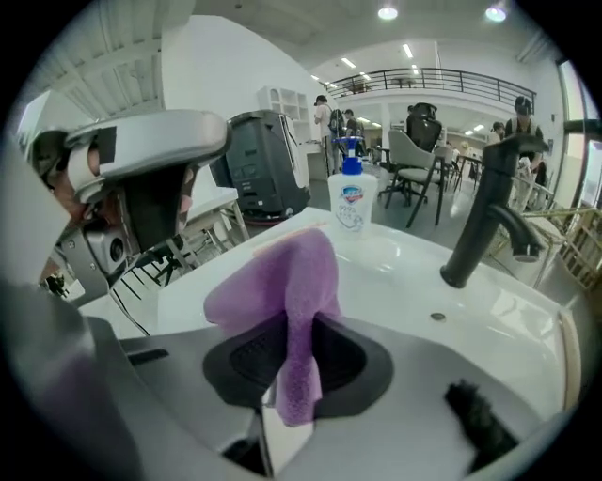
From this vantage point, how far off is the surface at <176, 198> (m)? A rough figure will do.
0.09 m
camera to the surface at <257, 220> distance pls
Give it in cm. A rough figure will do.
134 cm
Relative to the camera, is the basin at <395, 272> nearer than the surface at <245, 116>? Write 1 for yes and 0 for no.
1
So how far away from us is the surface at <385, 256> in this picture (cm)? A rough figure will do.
21 cm
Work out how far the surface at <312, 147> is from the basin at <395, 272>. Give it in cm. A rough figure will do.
278 cm
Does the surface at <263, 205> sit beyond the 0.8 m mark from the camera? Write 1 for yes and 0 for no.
1
